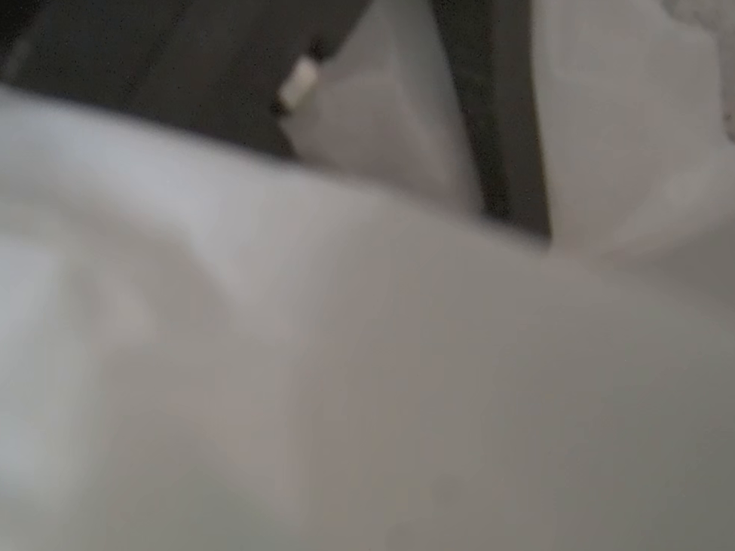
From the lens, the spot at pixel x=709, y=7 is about 145 mm away.
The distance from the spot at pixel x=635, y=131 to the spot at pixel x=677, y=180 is 15 mm.
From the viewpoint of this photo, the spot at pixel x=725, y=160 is 136 mm away.
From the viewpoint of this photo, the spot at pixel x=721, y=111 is 138 mm away.
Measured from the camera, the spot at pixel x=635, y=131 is 140 mm away.
